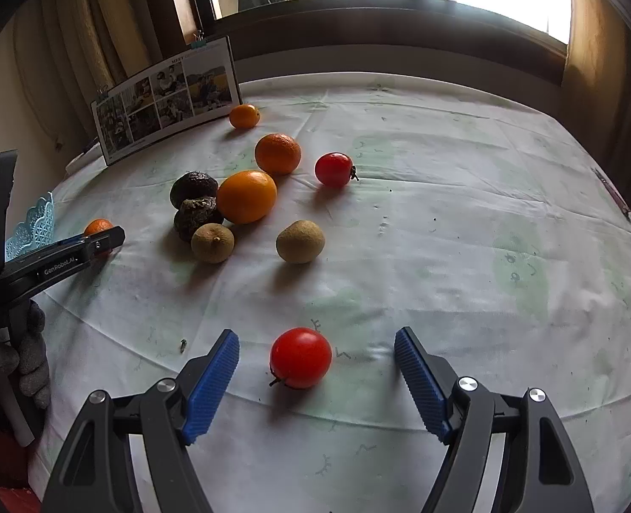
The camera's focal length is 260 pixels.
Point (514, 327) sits 11.1 cm from the camera.
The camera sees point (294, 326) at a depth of 13.4 cm.
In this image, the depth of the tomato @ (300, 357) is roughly 10.1 cm.
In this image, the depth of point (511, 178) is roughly 19.0 cm.
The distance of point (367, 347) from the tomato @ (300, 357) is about 3.7 cm.
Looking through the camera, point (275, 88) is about 39.7 cm away.
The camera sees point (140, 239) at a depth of 19.9 cm.
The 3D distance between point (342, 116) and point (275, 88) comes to 19.4 cm.
